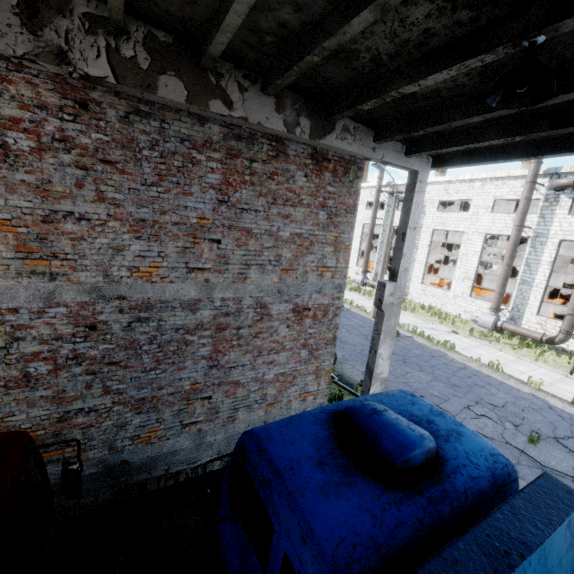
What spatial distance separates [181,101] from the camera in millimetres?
4180

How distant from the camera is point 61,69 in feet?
11.6

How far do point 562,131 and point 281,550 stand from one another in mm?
6338

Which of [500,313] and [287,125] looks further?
[500,313]

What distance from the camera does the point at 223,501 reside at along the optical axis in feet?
12.8

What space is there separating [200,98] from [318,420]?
485 centimetres

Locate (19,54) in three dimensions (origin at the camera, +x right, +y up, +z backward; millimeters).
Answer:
(-3088, 2685, -3311)

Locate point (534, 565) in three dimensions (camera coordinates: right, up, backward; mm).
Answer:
(2003, -2250, -2318)

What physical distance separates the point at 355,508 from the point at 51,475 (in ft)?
19.3

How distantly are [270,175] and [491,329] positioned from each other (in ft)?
65.9

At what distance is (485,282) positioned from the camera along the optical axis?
34719 millimetres

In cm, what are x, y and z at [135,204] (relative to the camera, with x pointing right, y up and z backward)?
(-257, 139, -488)

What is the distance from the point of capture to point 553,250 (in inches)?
734

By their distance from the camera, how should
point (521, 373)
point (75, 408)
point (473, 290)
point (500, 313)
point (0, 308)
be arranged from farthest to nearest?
point (473, 290) > point (500, 313) > point (521, 373) > point (75, 408) > point (0, 308)

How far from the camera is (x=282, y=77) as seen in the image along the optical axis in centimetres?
409

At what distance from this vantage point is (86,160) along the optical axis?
4.42m

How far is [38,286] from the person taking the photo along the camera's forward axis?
4516 mm

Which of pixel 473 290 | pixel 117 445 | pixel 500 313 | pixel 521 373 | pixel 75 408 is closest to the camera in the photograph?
pixel 75 408

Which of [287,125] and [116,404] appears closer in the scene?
[287,125]

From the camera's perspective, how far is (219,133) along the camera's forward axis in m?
5.22

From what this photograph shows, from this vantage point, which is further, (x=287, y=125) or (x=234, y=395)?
(x=234, y=395)

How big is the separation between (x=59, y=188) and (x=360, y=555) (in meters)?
5.76

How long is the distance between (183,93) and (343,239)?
448 cm
